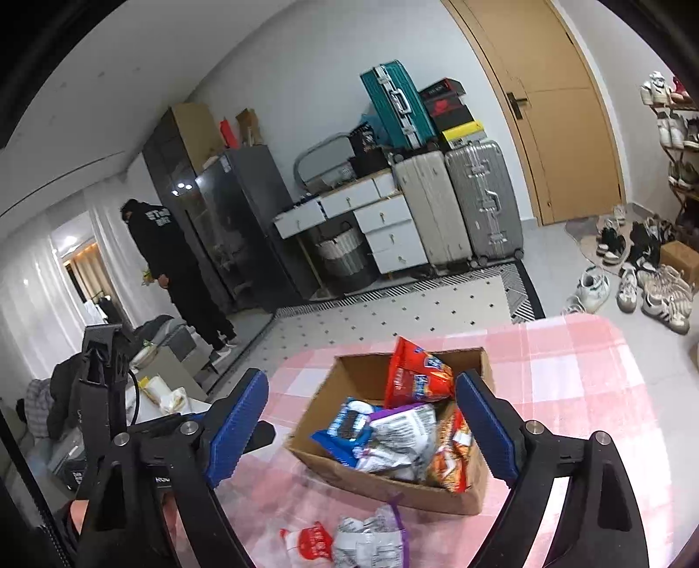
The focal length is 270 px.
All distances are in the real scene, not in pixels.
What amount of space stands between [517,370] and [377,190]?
1900 millimetres

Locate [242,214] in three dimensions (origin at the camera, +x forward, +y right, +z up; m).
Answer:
(2.293, -1.129, 0.821)

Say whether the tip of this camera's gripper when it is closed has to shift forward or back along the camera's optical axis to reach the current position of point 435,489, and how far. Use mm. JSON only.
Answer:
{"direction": "forward", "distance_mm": 62}

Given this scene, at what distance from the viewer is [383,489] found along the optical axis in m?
0.237

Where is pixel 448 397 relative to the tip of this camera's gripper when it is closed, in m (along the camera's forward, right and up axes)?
(0.182, 0.109, -0.085)

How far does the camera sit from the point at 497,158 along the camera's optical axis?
1.515 meters

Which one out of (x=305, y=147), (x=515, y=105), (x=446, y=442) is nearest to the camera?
(x=446, y=442)

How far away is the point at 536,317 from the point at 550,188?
1446mm

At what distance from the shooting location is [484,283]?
176.8 centimetres

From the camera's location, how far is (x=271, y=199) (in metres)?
2.429

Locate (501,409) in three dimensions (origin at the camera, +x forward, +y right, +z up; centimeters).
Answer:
(8.8, 5.4, -4.2)

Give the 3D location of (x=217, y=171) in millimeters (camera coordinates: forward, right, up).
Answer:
(2091, -1375, 1241)

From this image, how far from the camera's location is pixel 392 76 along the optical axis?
4.917 feet

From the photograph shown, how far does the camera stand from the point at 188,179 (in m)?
2.239

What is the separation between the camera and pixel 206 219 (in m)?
2.475

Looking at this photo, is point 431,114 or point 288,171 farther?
point 288,171

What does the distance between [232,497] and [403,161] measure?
2111 mm

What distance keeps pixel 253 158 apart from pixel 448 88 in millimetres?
1905

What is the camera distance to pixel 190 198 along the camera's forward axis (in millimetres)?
2365

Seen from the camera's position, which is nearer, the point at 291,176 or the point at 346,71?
the point at 346,71

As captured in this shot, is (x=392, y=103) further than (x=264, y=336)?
No

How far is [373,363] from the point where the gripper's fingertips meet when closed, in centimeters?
26.1

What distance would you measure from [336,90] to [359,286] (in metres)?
1.929

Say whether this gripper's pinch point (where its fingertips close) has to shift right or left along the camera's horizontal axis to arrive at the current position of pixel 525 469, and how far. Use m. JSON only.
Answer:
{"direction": "right", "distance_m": 0.050}

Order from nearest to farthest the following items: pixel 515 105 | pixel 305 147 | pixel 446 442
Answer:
pixel 446 442, pixel 515 105, pixel 305 147

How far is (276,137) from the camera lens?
2342mm

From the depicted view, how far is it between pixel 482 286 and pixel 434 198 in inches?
29.42
